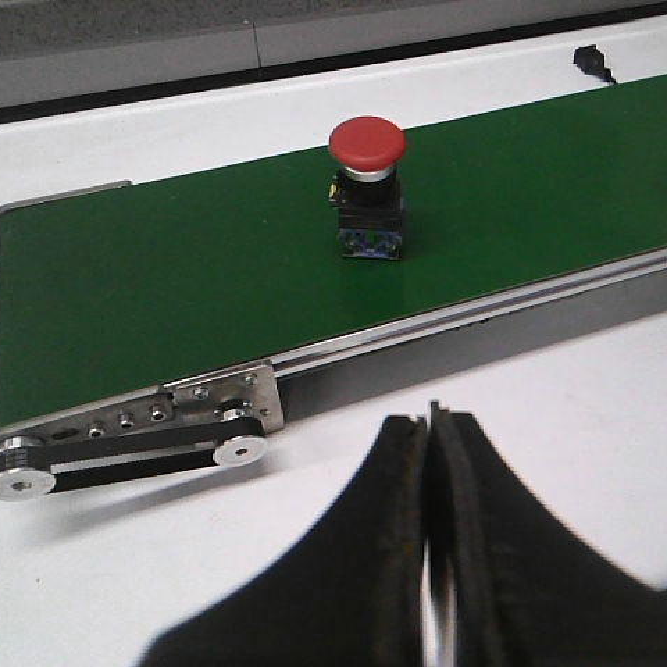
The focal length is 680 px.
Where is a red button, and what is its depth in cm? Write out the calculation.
Location: (366, 142)
Edges: (330, 144), (405, 144)
Apparent span = 405 − 330 = 75 px
Actual span ≈ 3.6 cm
Distance from the camera = focal length × actual span ÷ apparent span = 680 × 3.6 ÷ 75 = 32.6 cm
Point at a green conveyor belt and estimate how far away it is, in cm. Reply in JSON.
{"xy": [141, 285], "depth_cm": 37.1}
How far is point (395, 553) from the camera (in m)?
0.074
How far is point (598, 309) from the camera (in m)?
0.449
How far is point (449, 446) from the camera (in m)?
0.106
